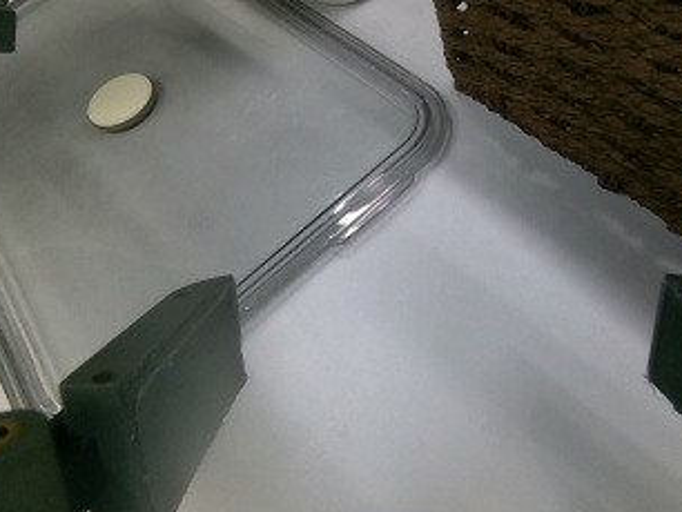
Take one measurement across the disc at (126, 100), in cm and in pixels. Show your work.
Real span ≈ 3.8 cm
Edge pixels: (89, 119), (157, 85)
Apparent span = √((157 − 89)² + (119 − 85)²) = 76 px
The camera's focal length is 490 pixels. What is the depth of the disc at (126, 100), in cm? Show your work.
Distance from the camera = focal length × real span / apparent span = 490 × 3.8 / 76 = 24.5 cm
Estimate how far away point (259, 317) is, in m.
0.176
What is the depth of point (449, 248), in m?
0.175
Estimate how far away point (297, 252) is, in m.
0.185
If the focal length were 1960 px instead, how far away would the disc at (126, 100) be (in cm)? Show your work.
Distance from the camera = focal length × real span / apparent span = 1960 × 3.8 / 76 = 98.0 cm
